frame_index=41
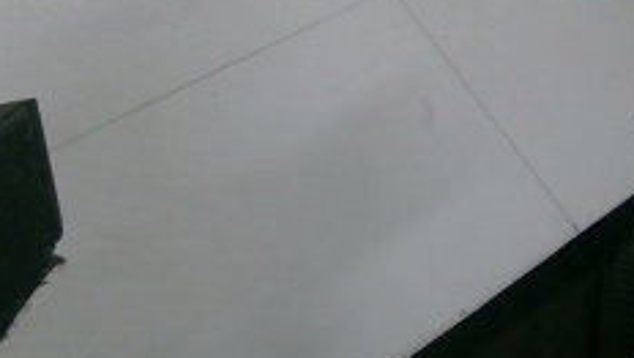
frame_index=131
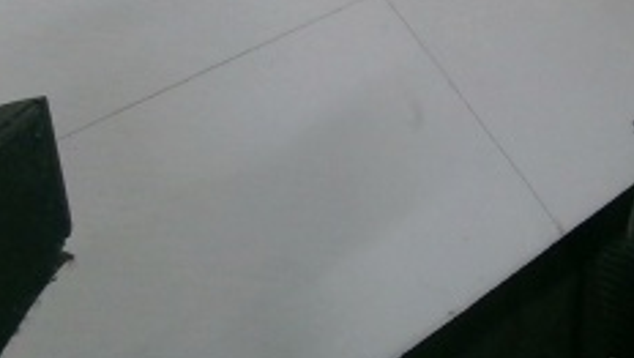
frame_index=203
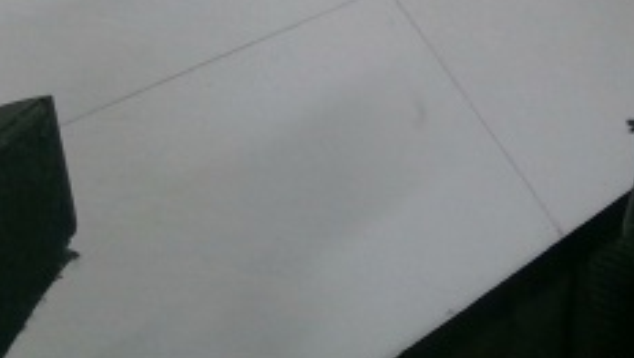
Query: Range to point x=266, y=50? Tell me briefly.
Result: It's 7.7 in away.
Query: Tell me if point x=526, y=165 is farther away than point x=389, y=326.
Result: Yes.
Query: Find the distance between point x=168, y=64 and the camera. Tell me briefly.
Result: Maybe 7.3 in.
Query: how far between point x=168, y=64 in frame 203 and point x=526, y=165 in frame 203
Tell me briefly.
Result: I'd say 4.9 in.
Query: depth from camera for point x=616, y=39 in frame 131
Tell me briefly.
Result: 9.1 in from the camera.
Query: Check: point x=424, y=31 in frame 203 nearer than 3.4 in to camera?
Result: No.
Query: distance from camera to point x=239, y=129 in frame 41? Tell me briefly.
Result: It's roughly 7.4 in from the lens.
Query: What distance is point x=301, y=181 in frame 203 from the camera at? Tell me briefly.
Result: Looks like 7.2 in.
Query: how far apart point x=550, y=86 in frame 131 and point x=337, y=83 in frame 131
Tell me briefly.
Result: It comes to 3.2 in.
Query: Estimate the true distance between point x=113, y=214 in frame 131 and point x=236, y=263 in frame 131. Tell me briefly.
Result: Around 1.5 in.
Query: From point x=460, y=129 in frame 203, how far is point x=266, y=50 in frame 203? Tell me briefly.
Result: Approximately 2.8 in.
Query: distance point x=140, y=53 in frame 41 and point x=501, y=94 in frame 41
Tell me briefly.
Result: ~4.8 in
